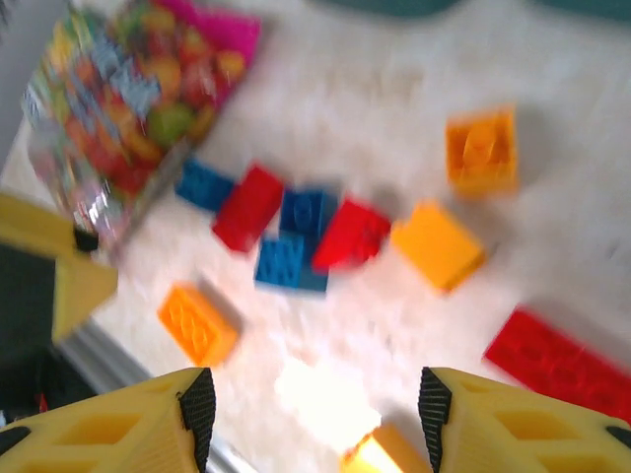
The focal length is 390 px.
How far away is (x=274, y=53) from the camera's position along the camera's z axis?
12.48 inches

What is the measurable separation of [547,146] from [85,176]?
0.35m

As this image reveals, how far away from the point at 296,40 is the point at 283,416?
0.28 m

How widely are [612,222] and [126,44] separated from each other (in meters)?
0.39

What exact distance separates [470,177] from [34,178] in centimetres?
52.2

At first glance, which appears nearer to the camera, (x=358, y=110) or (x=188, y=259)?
(x=358, y=110)

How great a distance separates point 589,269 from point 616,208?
0.03 meters

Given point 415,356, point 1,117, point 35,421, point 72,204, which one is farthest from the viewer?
point 1,117

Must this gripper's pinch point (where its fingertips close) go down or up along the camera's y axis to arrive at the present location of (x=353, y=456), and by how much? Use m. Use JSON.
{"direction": "down", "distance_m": 0.076}

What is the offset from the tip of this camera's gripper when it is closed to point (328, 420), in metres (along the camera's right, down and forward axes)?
(0.008, 0.077, 0.148)

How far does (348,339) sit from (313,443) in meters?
0.07

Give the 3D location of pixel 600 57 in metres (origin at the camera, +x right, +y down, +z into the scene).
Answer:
(0.150, -0.096, 0.202)

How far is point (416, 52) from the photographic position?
0.835 ft

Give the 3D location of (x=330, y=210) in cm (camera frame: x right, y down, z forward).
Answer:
(1.0, -1.9, 25.0)

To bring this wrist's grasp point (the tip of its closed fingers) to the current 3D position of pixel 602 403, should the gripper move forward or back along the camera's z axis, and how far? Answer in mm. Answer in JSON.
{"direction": "forward", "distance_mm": 68}

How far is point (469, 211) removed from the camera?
8.71 inches

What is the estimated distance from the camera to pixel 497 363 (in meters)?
0.18

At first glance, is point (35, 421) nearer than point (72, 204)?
Yes

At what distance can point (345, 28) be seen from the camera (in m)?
0.29

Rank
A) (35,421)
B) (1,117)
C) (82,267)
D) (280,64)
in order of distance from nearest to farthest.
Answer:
(35,421) → (82,267) → (280,64) → (1,117)

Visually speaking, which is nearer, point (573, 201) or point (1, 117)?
point (573, 201)

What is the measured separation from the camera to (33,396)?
14.74 inches

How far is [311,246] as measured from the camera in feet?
0.77

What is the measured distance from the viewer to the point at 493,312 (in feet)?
0.68

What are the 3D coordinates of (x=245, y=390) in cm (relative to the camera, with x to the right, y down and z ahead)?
(-5.0, 10.7, 27.5)

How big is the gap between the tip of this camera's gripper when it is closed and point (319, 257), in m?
0.14

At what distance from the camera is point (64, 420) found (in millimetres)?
65
